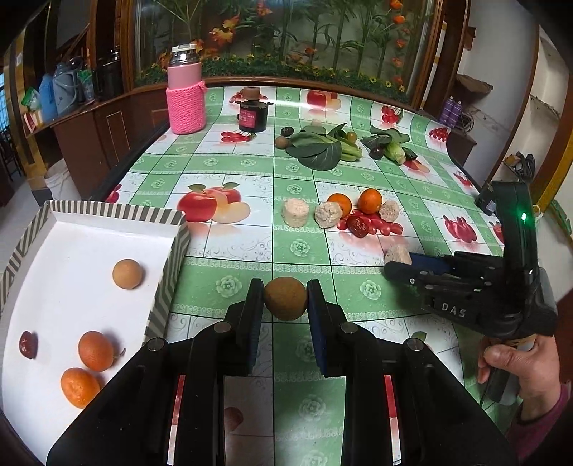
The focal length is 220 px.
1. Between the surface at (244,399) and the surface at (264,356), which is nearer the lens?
surface at (244,399)
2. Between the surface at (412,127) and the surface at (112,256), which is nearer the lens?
surface at (112,256)
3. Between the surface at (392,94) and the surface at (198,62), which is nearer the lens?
surface at (198,62)
